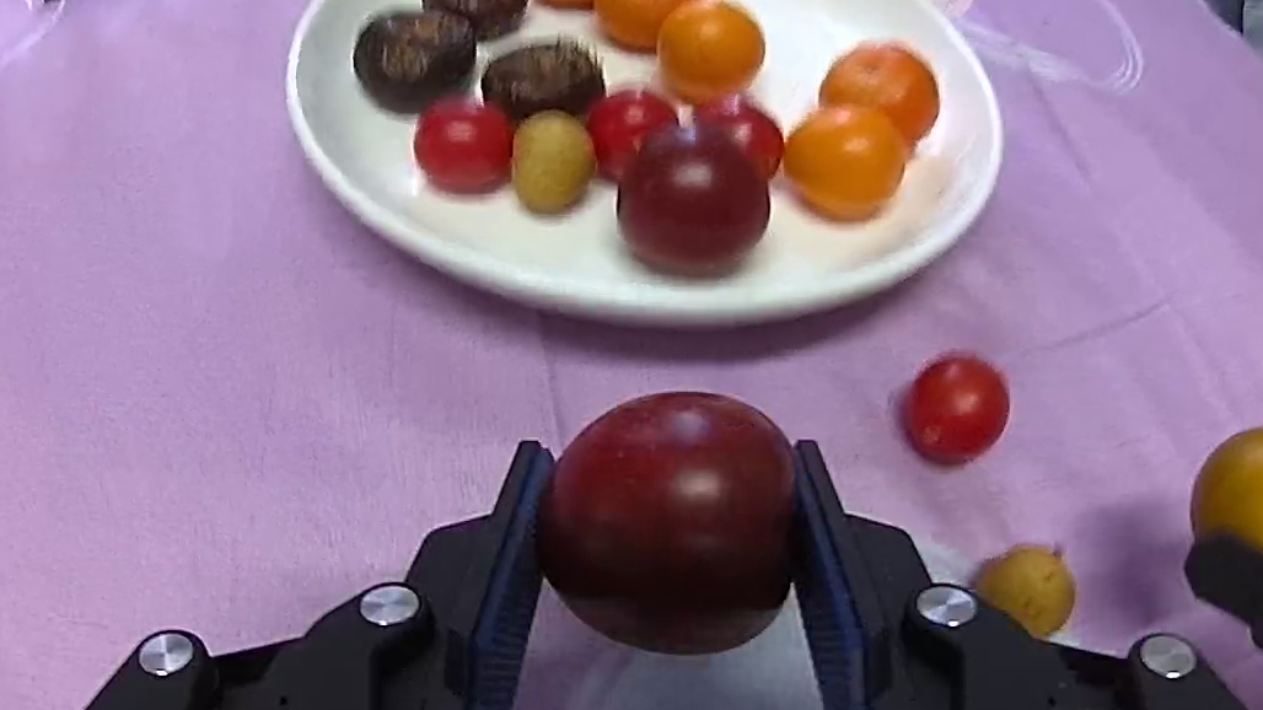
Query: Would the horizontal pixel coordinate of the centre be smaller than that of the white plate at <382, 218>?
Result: no
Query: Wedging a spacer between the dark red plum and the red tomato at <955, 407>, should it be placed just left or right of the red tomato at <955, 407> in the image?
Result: left
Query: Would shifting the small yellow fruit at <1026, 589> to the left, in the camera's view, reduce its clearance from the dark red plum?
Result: yes
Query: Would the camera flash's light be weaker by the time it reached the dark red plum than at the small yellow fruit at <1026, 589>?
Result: no
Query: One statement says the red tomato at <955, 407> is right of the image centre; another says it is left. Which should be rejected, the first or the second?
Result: the second
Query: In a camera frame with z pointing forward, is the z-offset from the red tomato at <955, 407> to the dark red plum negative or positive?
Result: negative
